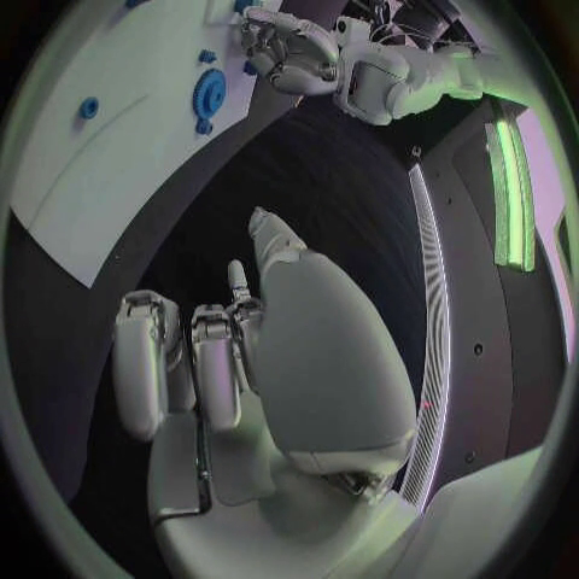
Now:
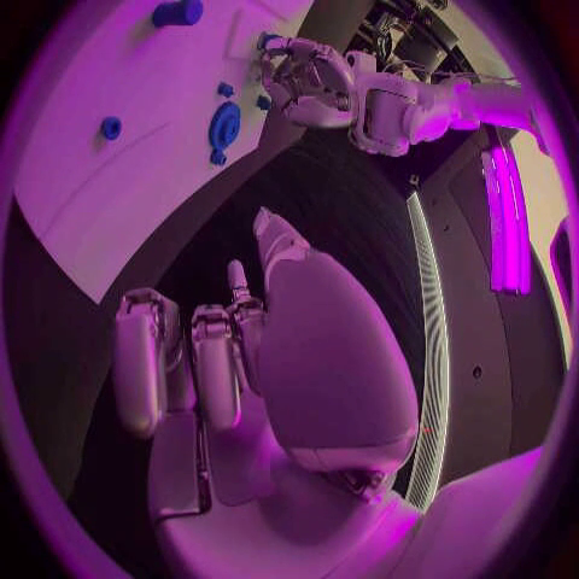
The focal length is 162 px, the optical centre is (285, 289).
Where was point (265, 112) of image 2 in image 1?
[254, 77]
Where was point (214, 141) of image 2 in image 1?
[198, 110]
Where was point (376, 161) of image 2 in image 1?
[375, 132]
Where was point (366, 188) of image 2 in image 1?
[365, 158]
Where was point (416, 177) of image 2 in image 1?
[418, 149]
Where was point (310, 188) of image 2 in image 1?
[307, 159]
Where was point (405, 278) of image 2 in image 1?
[406, 249]
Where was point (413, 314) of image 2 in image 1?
[413, 284]
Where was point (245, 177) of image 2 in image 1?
[236, 148]
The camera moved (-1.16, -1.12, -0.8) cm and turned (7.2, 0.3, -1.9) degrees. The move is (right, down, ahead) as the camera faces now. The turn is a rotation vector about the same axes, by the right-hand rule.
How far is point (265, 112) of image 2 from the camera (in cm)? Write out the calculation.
In image 1: (254, 77)
Lens distortion: too large to triangulate
Depth ~ 26.3 cm
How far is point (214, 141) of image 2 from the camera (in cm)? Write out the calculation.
In image 1: (198, 110)
Lens distortion: too large to triangulate
Depth ~ 18.1 cm
